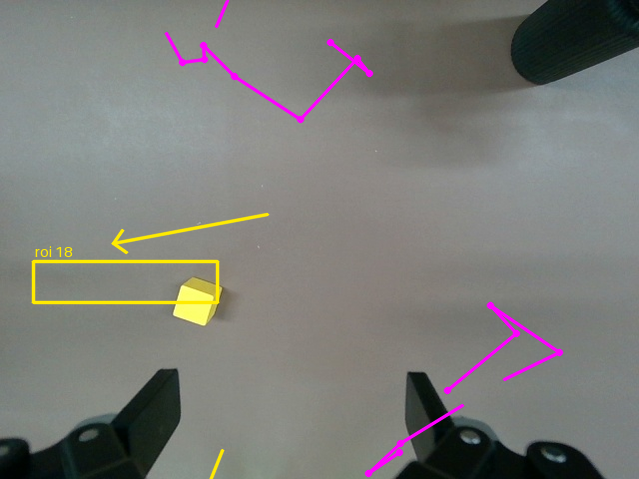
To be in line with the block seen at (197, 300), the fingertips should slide 16.4 cm to the left.
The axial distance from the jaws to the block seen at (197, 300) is 38.5 cm.
